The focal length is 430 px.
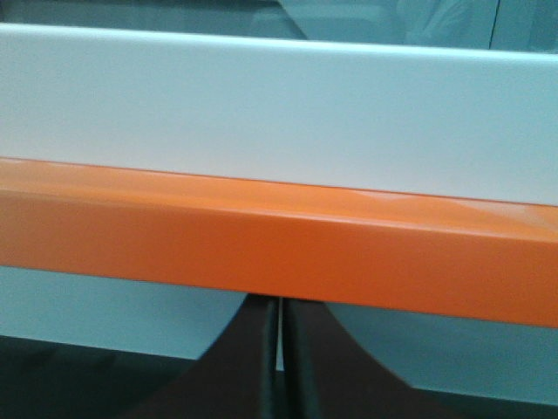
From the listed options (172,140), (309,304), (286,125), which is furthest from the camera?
(172,140)

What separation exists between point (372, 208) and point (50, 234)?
0.081 meters

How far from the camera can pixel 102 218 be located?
0.106 m

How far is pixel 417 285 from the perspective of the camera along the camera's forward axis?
0.098 m

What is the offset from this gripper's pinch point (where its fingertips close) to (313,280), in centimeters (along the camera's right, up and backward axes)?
(1.0, 0.5, -0.7)

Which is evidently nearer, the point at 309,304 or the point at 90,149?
the point at 309,304

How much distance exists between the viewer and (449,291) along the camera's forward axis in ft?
0.321

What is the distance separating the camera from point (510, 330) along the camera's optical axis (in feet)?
0.660

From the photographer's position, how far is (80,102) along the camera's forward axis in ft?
0.471

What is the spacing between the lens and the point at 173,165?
0.469ft

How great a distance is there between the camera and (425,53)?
0.104 metres

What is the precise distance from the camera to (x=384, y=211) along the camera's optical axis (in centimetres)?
10.5

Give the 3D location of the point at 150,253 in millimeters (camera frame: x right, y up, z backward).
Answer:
(-31, -14, -105)

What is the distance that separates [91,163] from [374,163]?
0.316ft

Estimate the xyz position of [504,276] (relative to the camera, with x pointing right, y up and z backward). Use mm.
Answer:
(50, -18, -96)

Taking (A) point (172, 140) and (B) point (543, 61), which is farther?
(A) point (172, 140)

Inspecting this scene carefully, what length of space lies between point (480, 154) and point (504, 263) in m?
0.031

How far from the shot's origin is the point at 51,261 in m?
0.110

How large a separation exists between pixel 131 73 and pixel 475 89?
0.089 m

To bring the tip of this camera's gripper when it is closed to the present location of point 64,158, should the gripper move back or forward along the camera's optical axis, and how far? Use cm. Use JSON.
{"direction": "forward", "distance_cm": 2.9}

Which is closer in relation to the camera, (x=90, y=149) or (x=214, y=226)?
(x=214, y=226)

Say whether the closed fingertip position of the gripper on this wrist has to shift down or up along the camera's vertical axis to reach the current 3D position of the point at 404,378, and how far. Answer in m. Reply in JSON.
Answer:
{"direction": "down", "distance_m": 0.031}

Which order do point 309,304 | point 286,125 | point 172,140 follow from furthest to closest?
point 172,140
point 286,125
point 309,304

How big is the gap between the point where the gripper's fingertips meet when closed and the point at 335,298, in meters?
0.025

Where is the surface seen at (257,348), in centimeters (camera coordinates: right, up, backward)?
(-0.4, -2.8, -7.9)

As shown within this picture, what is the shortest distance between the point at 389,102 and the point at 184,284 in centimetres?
6.9

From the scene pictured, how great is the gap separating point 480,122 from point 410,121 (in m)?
0.017
